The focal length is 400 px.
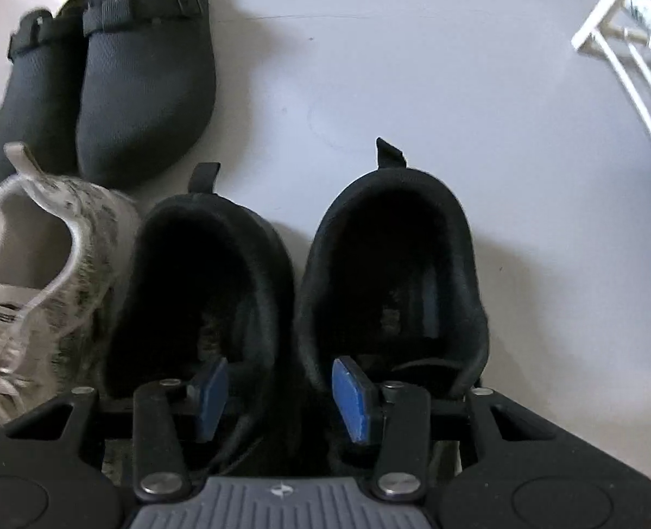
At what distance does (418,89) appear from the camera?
1.138ft

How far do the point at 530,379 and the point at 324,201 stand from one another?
0.218m

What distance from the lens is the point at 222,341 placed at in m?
0.247

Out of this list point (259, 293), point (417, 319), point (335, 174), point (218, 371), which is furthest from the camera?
point (335, 174)

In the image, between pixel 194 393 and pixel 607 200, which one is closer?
pixel 194 393

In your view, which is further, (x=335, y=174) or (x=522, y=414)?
(x=335, y=174)

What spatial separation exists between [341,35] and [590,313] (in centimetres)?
35.3

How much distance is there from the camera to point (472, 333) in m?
0.177

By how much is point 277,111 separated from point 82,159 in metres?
0.171

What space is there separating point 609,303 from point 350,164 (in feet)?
0.874

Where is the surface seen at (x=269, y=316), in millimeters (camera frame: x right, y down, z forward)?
(-28, 26, 202)

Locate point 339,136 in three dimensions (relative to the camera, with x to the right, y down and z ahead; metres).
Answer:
(0.013, -0.108, 0.331)

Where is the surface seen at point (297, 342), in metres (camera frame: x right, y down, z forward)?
(-0.012, 0.036, 0.181)

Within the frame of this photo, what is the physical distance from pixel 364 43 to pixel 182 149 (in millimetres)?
211

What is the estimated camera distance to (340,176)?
12.61 inches

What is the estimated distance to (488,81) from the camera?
35.4cm

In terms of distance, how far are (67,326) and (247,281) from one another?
0.114m

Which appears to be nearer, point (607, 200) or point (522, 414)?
point (522, 414)

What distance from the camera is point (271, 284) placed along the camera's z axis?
21.1 centimetres

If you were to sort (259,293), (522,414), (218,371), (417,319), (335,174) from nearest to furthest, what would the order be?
(522,414) → (218,371) → (259,293) → (417,319) → (335,174)

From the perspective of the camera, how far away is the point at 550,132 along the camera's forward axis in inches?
13.45

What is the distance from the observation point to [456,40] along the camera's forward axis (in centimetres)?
36.7

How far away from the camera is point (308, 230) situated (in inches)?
12.09
